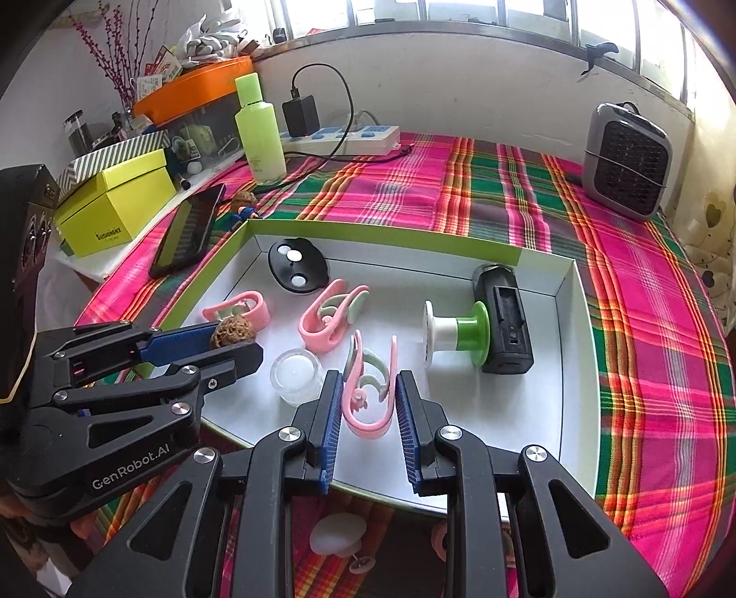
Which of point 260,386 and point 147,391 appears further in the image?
point 260,386

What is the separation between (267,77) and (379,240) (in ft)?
1.92

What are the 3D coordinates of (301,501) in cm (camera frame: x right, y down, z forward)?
(-3.1, 9.3, 11.1)

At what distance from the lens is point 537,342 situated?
14.7cm

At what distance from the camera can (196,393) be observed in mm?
95

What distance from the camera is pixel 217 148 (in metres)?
0.45

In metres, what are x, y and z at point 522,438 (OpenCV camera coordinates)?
(0.078, 0.065, 0.115)

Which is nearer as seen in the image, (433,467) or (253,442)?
(433,467)

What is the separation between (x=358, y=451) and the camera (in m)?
0.12

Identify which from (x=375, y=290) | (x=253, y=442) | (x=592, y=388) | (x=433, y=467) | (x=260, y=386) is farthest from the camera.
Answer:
(x=375, y=290)

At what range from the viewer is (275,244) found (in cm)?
18.9

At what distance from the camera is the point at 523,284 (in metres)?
0.17

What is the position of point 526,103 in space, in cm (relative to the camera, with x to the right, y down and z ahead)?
(28.6, -36.5, 34.4)

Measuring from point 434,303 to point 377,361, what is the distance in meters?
0.06

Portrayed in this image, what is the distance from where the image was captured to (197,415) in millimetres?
86

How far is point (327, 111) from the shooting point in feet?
1.60

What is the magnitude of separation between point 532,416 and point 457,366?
50 millimetres

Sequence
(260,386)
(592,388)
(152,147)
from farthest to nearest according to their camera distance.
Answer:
1. (152,147)
2. (260,386)
3. (592,388)

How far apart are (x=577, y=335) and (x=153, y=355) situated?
0.753 ft

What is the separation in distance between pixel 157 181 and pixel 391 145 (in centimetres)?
39.6

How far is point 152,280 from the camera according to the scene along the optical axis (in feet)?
0.79

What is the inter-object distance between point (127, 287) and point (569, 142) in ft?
2.38

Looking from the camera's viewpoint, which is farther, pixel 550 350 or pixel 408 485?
pixel 550 350
